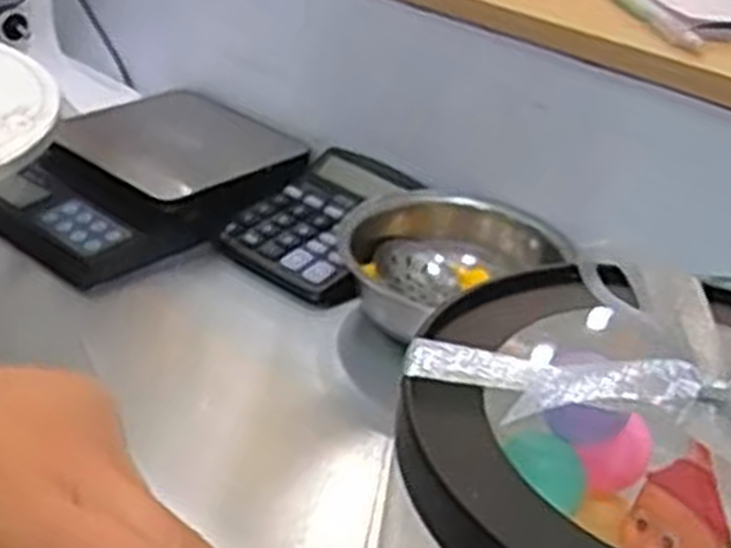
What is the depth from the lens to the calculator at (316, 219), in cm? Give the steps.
Edges: (358, 153), (275, 287)
Physical span parallel to the image plane ≈ 11.9 cm
Span in pixels = √((358 − 275)² + (287 − 153)²) = 158 px
Focal length ≈ 1040 px
Distance from the camera = focal length × physical span ÷ span in pixels = 1040 × 11.9 ÷ 158 = 78.3 cm
